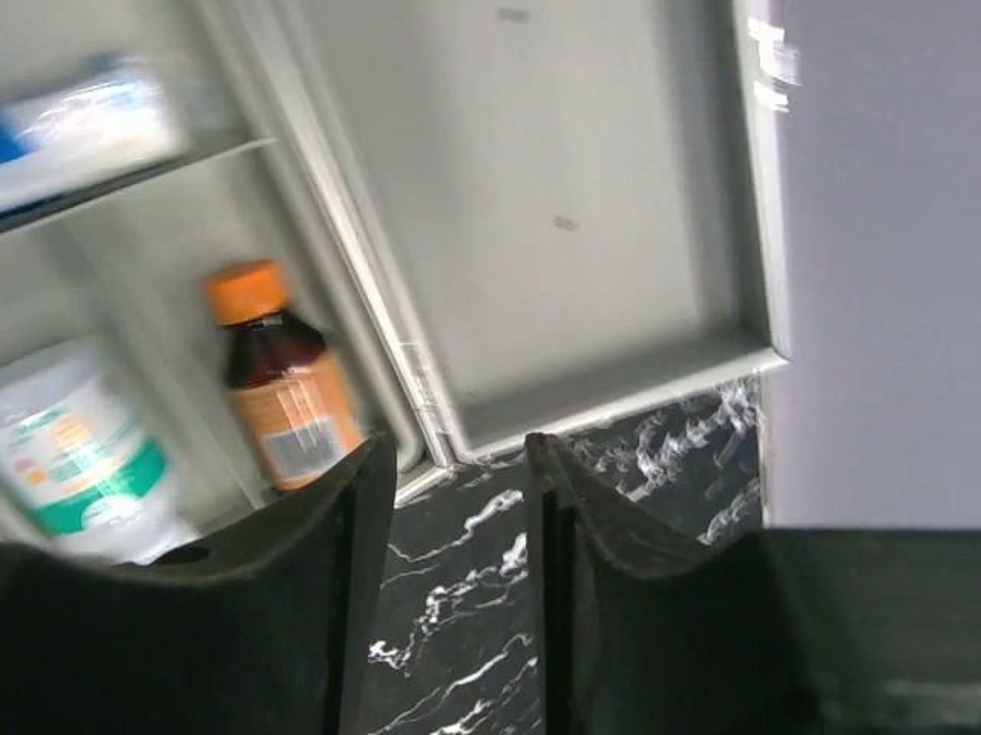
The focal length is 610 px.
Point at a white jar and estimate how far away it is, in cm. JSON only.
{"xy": [83, 467], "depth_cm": 19.8}
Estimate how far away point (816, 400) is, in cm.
57.8
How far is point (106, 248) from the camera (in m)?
0.212
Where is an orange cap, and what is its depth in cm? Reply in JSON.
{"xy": [247, 291], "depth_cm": 22.0}
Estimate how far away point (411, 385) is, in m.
0.261
